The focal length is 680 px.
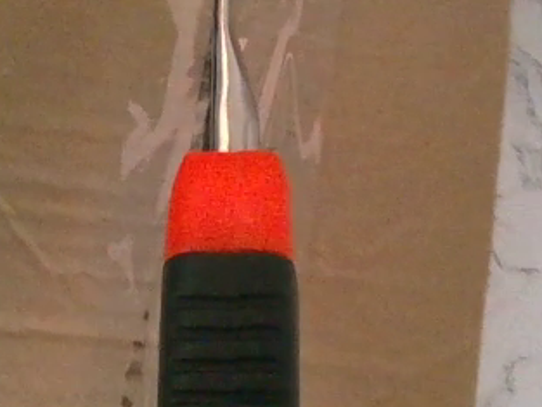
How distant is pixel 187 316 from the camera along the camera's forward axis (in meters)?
0.07

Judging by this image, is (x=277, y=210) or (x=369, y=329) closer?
(x=277, y=210)

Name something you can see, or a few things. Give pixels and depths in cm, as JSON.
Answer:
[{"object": "craft knife", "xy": [224, 323], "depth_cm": 6.9}]

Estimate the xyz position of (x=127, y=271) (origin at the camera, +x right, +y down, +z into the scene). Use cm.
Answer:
(-3.3, 1.5, 15.2)

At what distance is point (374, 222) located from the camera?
15.9cm

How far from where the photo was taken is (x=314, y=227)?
0.16 metres

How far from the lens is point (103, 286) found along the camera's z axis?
15.1cm

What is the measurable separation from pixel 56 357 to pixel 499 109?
116mm

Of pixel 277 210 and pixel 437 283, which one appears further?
pixel 437 283

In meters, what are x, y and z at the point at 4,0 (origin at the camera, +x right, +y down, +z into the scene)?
(-0.061, -0.046, 0.153)

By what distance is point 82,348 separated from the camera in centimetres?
15.0

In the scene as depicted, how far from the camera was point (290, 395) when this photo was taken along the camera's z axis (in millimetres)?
67

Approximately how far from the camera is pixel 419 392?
15.7cm

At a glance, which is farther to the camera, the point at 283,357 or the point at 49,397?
the point at 49,397

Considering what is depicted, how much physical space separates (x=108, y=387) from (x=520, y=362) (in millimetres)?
239

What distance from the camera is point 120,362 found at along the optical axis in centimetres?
15.0

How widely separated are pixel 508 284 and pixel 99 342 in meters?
0.24
